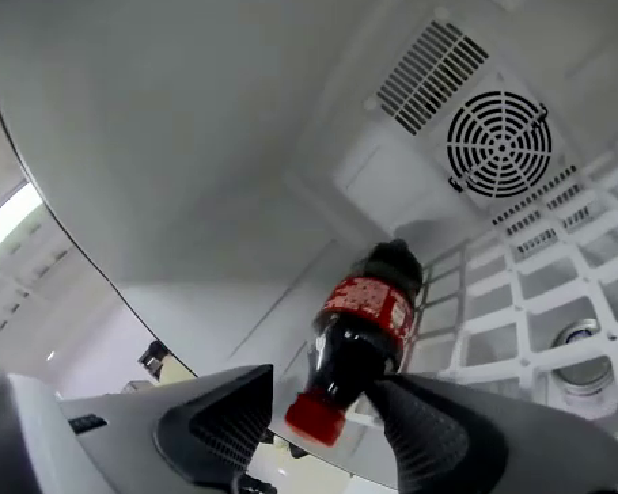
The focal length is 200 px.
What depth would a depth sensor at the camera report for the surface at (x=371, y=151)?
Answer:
That's 0.183 metres.
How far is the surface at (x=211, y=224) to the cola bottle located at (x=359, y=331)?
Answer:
Close to 0.153 metres.
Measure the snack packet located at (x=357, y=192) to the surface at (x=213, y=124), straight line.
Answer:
I can't tell, because I don't see any snack packet.
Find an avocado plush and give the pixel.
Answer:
I can't find the avocado plush in this picture.
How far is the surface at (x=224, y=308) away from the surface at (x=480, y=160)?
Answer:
approx 0.230 metres
